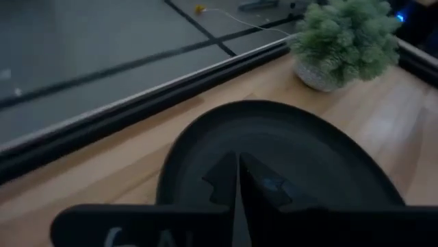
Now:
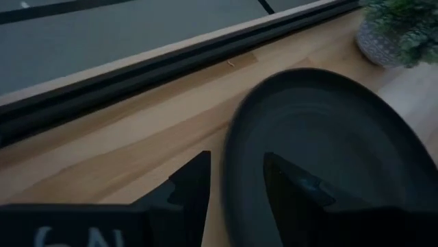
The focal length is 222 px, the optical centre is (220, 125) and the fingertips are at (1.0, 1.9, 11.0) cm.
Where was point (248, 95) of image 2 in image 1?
[184, 130]
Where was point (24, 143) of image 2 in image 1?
out of view
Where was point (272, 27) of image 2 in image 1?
[215, 72]
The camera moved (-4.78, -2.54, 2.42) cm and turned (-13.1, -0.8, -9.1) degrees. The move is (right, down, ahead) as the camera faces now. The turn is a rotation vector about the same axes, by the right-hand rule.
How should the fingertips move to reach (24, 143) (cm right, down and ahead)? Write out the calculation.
Same point in image 1: out of view, so can't triangulate
Estimated depth ≈ 14.7 cm
Right of the camera = (x − centre x) × depth ÷ focal length = (24 − 220) × 14.7 ÷ 222 = -13.0 cm
Down from the camera = (y − centre y) × depth ÷ focal length = (143 − 125) × 14.7 ÷ 222 = 1.2 cm
From the fingertips = (right, down, depth) − fingertips = (-13.0, 1.2, 14.7) − (1.0, 1.9, 11.0) = (-14.0, -0.7, 3.7) cm
If I closed now, would that point be between the fingertips? no
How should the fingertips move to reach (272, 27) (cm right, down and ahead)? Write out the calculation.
Same point in image 1: (215, 72)
Lens distortion: small
Without the rotation = (215, 72) rotated by (13.1, 0.8, 9.1) degrees = (231, 15)
Parallax in x = 231 − 272 = -41 px
Pixels from centre = 231 − 220 = 11 px
Depth = (focal length × move right − pixels from centre × move ahead) ÷ parallax = (222 × (-4.78) − 11 × 2.42) ÷ (-41) = (-1061.16 − 26.62) ÷ (-41) = -1087.78 ÷ (-41) = 26.5 cm
Right of the camera ≈ 6.2 cm
Down from the camera ≈ -11.9 cm
From the fingertips = (right, down, depth) − fingertips = (6.2, -11.9, 26.5) − (1.0, 1.9, 11.0) = (5.2, -13.8, 15.5) cm
If I closed now, would that point be between the fingertips? no
